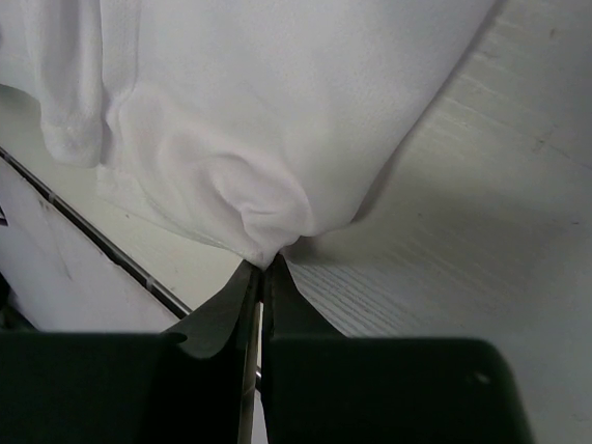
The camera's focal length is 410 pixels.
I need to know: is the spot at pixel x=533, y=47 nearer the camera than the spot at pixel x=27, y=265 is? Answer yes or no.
Yes
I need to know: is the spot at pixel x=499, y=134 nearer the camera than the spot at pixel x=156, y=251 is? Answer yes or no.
Yes
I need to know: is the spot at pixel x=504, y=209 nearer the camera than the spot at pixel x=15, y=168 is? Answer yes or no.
Yes
